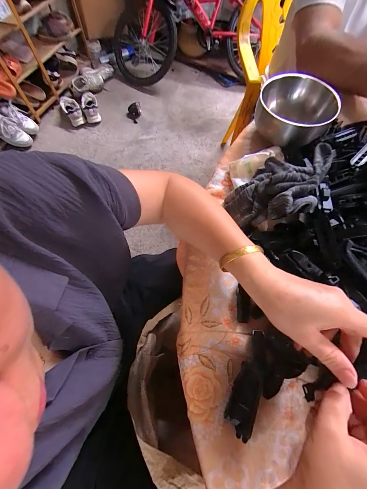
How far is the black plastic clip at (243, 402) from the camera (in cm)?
25.1
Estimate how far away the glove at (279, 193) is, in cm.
33.2
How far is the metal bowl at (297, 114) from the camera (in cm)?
39.7
